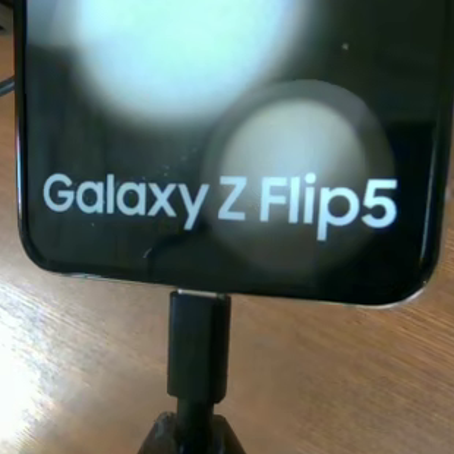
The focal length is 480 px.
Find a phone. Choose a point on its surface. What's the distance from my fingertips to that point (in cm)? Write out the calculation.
Where the fingertips would meet: at (196, 437), depth ≈ 9.5 cm
Phone: at (236, 123), depth ≈ 7.4 cm
Forward = object depth − fingertip depth = 7.4 − 9.5 = -2.1 cm
Right of the fingertips ≈ 0.6 cm
Down from the fingertips ≈ -5.6 cm
Distance = √(forward² + right² + down²) = √((-2.1)² + 0.6² + (-5.6)²) = 6.0 cm
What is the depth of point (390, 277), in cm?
6.9
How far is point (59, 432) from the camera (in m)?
0.348
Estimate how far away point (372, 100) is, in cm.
6.7
